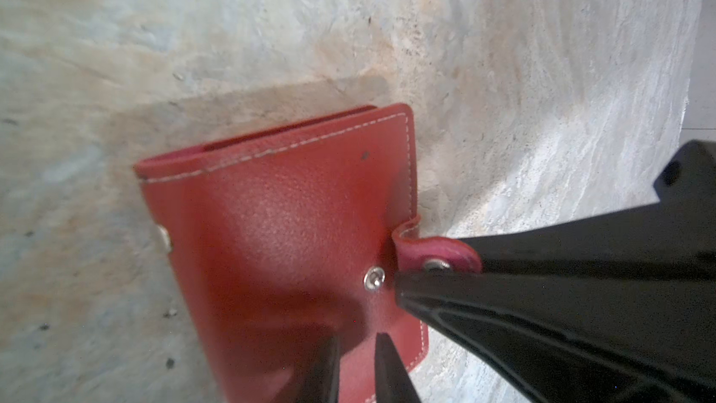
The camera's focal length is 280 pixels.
(1) Lateral offset direction of the red card holder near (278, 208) relative to the TCP: left or right?
Solution: left
(2) How much approach distance remains between the fingertips and the red card holder (centimeters)? Roughly is fine.
Solution: 1
